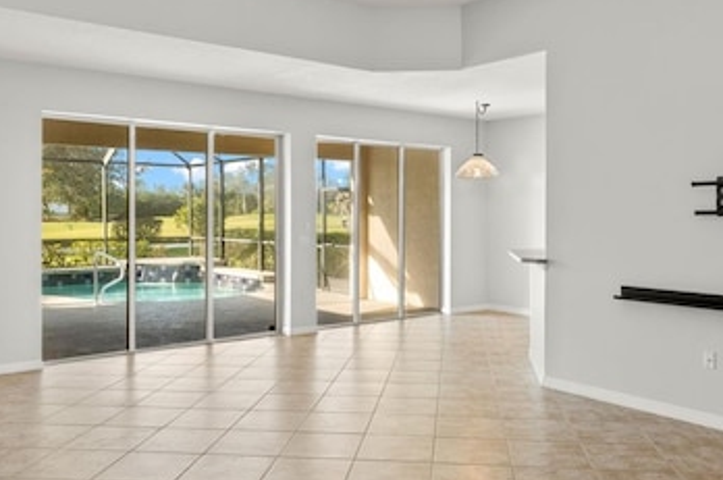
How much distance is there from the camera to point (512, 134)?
362 inches

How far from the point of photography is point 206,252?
7.26 metres

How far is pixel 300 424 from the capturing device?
4.52m

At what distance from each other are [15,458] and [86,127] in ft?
11.8

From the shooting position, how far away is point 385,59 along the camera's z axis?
631 cm

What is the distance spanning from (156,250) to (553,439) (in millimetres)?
4557

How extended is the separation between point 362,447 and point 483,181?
6.17m

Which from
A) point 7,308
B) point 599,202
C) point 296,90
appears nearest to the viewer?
point 599,202

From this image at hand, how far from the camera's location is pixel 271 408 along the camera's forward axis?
16.1 ft

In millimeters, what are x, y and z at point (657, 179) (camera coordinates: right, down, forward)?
(2143, -437, 4605)

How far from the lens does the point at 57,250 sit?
654cm

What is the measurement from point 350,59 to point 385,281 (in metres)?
3.67

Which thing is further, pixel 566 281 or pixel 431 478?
pixel 566 281

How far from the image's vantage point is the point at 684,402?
450 cm

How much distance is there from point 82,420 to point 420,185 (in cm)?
574

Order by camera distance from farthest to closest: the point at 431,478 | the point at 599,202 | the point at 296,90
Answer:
the point at 296,90 > the point at 599,202 > the point at 431,478

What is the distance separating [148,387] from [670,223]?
168 inches

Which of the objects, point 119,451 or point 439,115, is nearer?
point 119,451

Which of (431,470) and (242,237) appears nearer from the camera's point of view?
(431,470)

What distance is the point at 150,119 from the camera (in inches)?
268

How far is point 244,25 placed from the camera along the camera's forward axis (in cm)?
552

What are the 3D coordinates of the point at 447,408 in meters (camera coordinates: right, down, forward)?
(0.64, 1.24, 4.85)

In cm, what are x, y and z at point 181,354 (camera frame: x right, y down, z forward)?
(-182, 115, 676)
